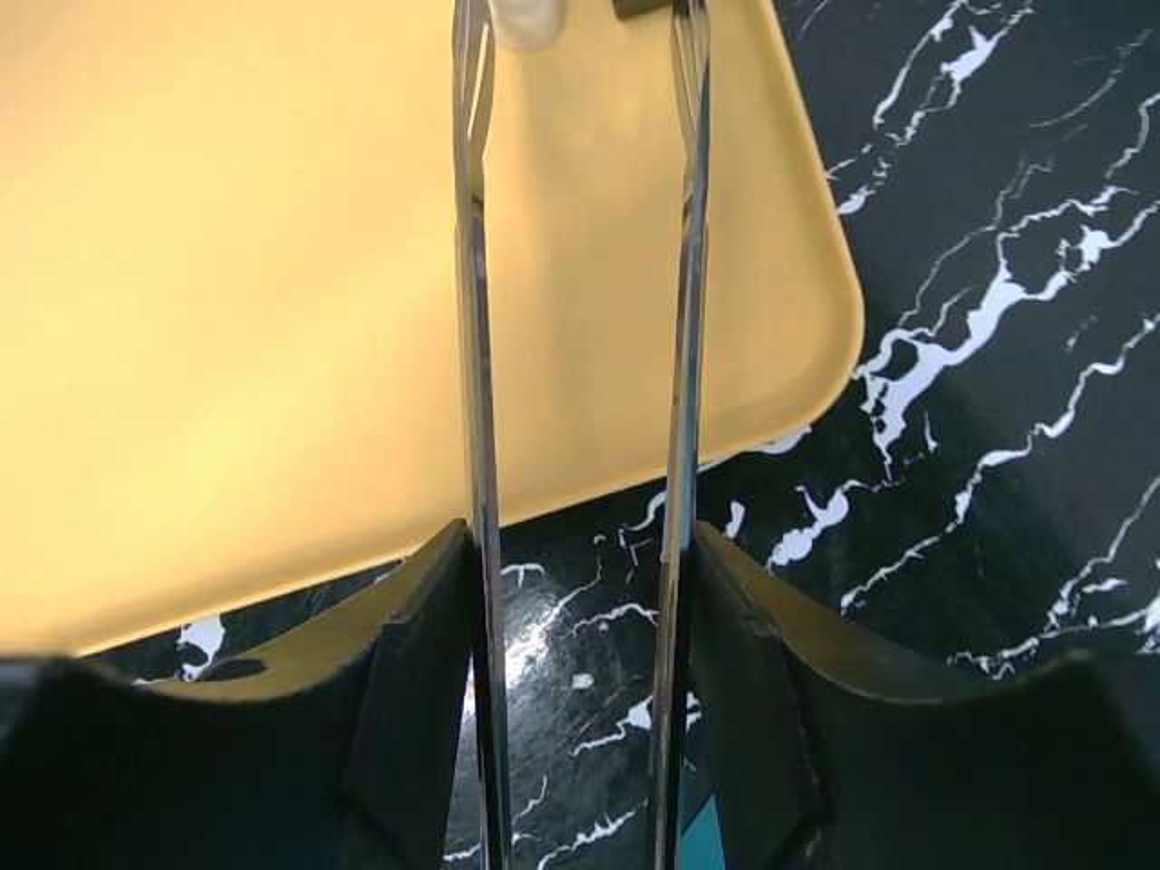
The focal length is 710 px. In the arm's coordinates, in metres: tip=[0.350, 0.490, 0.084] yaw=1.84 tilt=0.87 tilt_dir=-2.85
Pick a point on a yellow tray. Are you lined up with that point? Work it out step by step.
Yellow tray: at (231, 434)
Spot straight below the gripper: (590, 507)
Offset right in the image ≈ -0.110 m
Offset up in the image ≈ 0.023 m
Image right, in the arm's axes = (cos(yaw), sin(yaw)) = (cos(1.84), sin(1.84)) = (-0.266, 0.964)
Image up, in the arm's axes = (-sin(yaw), cos(yaw)) = (-0.964, -0.266)
Move = offset right · image right + offset up · image up = -0.110 · (-0.266, 0.964) + 0.023 · (-0.964, -0.266) = (0.007, -0.112) m
Target = tip + move = (0.350, 0.490) + (0.007, -0.112) = (0.357, 0.378) m
Length of the move = √(0.007² + (-0.112)²) = 0.112 m
Lined up (within 0.02 m)? 0.112 ≥ 0.02, so no
